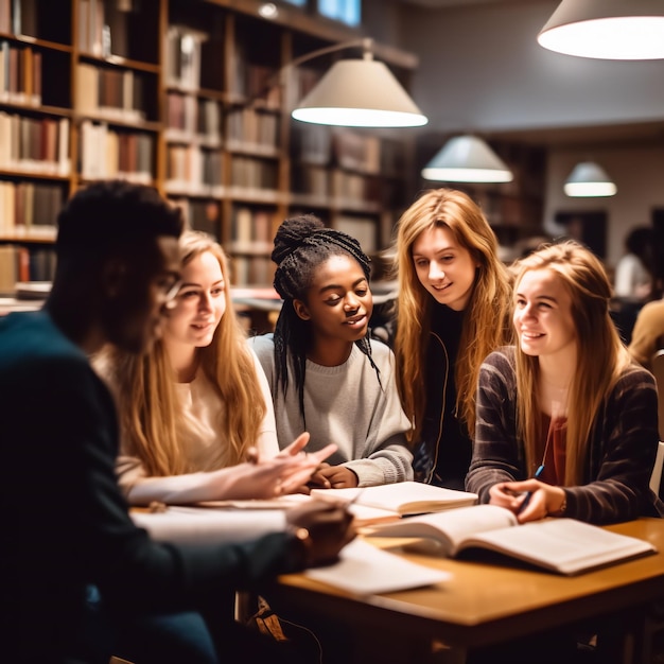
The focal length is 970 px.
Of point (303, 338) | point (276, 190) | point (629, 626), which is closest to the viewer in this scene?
point (629, 626)

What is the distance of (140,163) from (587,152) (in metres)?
4.42

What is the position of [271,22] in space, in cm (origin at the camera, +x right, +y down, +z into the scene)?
(-44, -224, 704)

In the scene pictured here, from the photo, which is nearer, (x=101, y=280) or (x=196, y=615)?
(x=101, y=280)

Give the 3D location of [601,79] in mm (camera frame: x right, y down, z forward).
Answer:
(2211, -2072, 7969)

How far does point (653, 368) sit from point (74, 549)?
209 cm

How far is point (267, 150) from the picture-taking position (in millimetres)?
7070

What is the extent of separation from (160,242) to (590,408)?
0.99m

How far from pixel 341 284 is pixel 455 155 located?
13.4 feet

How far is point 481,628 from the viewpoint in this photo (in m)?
1.30

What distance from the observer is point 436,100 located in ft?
28.6

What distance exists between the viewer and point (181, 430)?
207cm

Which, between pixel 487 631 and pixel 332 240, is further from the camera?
pixel 332 240

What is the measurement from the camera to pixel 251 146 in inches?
273

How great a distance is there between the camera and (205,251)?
212cm

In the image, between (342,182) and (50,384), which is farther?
(342,182)

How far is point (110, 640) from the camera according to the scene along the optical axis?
1632mm

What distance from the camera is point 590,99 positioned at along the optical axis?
8039 mm

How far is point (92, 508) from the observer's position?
1312mm

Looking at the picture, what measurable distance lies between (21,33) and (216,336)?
12.0ft

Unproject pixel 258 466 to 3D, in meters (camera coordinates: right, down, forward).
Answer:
(-0.14, 0.25, 1.84)

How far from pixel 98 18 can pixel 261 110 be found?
5.62 ft

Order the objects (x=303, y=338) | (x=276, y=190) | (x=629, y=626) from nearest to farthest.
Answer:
(x=629, y=626) < (x=303, y=338) < (x=276, y=190)
